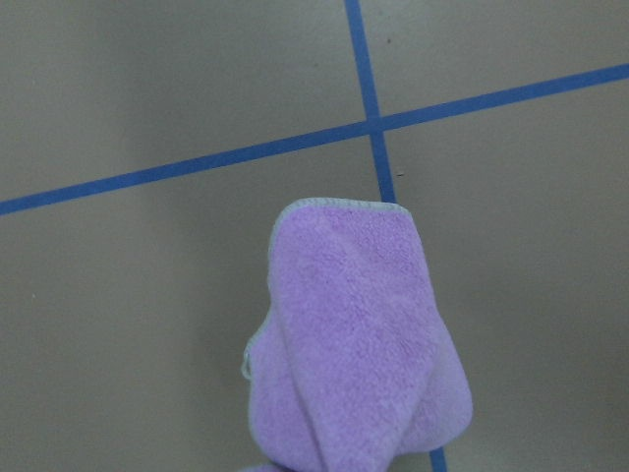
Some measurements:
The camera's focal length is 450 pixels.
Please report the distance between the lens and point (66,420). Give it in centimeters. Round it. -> about 34 centimeters
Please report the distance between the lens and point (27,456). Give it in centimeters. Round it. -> about 35 centimeters
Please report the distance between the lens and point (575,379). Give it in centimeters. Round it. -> about 31 centimeters
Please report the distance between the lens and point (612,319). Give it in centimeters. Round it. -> about 31 centimeters
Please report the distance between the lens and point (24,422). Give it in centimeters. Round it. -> about 35 centimeters
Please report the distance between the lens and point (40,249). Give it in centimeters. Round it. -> about 34 centimeters
